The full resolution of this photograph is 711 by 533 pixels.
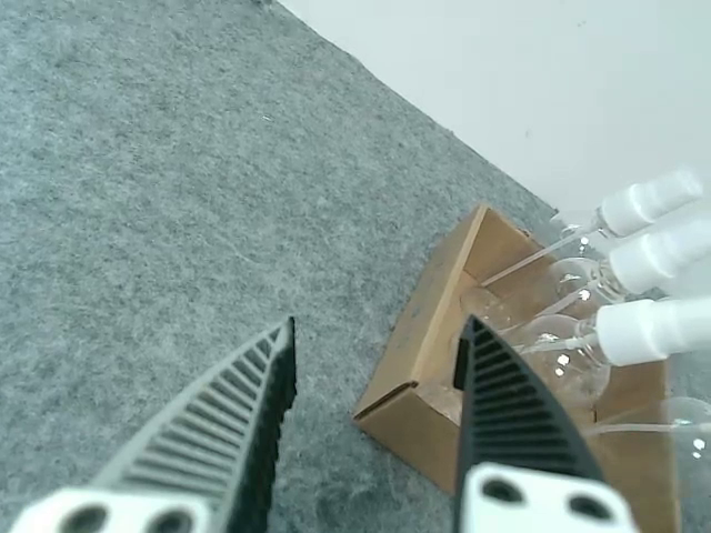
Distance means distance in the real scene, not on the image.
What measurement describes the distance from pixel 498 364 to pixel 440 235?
8.70 inches

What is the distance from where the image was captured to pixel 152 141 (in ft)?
0.880

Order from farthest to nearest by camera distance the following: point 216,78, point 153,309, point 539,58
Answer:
point 539,58, point 216,78, point 153,309

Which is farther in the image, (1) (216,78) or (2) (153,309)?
(1) (216,78)

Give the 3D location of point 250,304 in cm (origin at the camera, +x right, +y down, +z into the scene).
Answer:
(-4.9, 1.7, 24.1)

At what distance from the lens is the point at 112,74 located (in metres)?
0.281

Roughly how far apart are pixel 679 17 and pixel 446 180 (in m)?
0.201

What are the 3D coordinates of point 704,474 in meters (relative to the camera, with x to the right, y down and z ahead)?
(0.222, 0.129, 0.315)

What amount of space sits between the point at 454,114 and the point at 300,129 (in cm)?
19.6

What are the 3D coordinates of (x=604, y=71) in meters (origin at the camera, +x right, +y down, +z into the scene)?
(0.198, -0.157, 0.397)

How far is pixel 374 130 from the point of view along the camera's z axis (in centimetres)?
35.8

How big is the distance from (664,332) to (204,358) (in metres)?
0.178

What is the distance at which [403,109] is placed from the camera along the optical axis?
1.272 feet

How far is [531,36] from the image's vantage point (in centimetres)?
40.1

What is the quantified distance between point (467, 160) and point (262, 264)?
0.203m

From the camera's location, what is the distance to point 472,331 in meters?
0.129

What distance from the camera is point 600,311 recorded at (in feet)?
0.638

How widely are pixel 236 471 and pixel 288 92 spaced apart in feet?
0.982

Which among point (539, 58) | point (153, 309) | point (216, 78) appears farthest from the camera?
point (539, 58)

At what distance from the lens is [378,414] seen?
21.8 centimetres

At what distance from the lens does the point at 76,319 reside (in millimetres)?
204

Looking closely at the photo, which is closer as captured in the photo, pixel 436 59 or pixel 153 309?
pixel 153 309

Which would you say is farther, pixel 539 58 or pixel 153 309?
pixel 539 58
